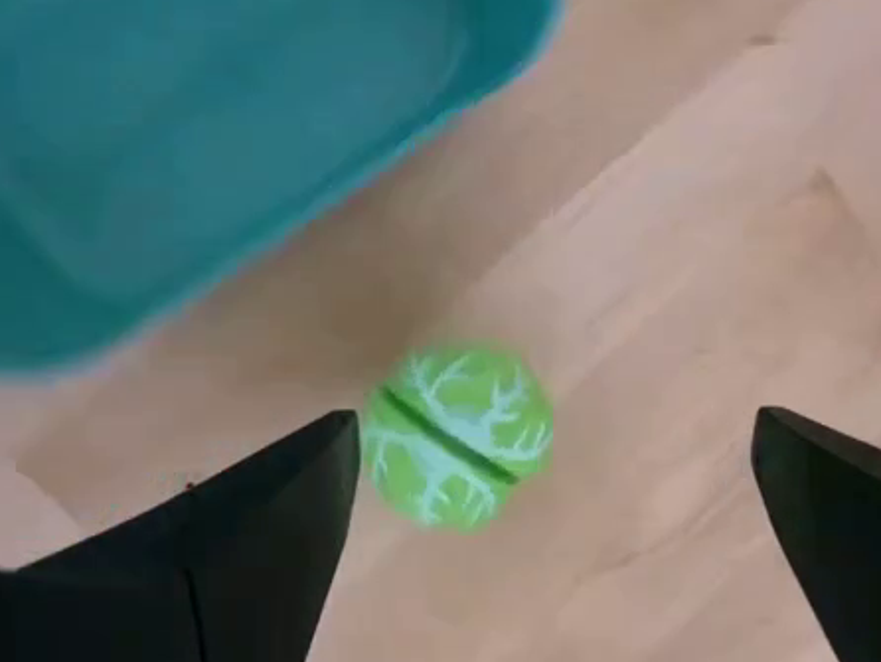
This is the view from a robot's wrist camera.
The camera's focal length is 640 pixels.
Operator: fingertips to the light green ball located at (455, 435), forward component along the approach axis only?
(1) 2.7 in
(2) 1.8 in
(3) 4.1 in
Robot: (2)
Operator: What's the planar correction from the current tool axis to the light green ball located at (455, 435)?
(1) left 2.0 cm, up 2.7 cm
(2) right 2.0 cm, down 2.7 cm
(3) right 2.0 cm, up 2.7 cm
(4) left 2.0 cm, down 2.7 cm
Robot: (4)
